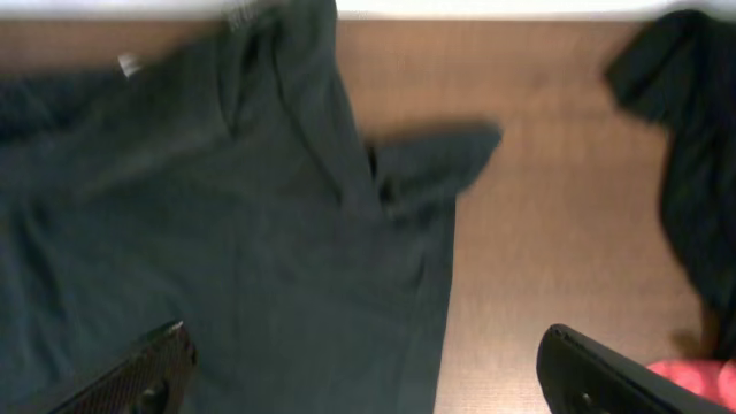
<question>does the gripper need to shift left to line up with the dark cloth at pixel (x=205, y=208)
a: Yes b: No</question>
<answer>a</answer>
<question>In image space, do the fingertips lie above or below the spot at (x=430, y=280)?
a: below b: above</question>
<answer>a</answer>
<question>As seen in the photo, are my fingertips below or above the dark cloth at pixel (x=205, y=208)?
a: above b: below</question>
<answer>b</answer>
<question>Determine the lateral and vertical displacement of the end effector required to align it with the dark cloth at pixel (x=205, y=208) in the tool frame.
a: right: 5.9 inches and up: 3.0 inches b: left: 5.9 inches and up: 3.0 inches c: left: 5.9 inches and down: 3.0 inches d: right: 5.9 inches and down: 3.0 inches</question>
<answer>c</answer>
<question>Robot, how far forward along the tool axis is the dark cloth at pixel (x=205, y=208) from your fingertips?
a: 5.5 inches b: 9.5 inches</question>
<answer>b</answer>
